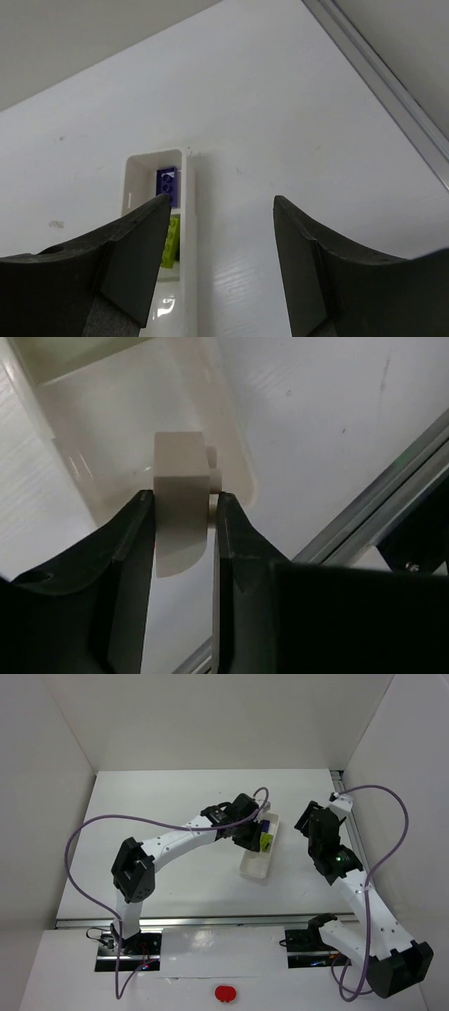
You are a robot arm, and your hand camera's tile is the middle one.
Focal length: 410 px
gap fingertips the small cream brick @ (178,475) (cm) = 1.9
